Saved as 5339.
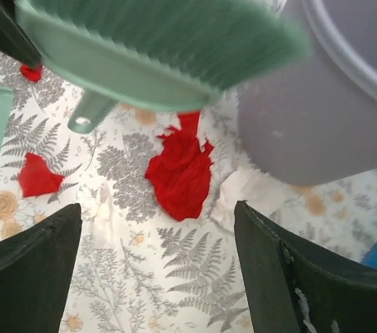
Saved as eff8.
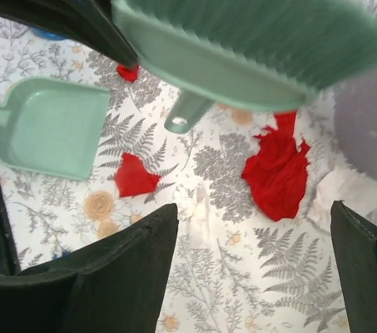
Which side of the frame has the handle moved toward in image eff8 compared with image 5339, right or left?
right
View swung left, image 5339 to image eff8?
yes
